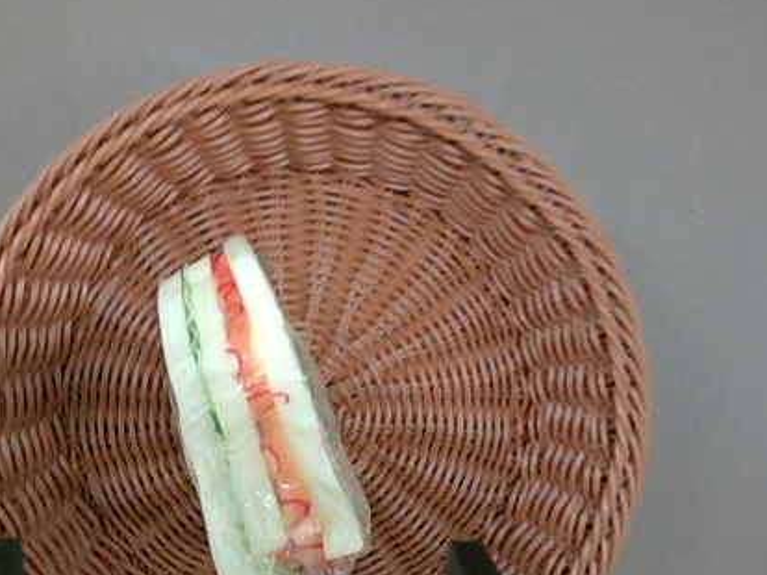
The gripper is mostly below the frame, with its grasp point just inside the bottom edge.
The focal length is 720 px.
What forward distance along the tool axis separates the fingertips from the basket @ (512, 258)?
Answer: 169 mm
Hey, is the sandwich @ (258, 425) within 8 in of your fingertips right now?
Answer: yes
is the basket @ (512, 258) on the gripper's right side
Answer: yes
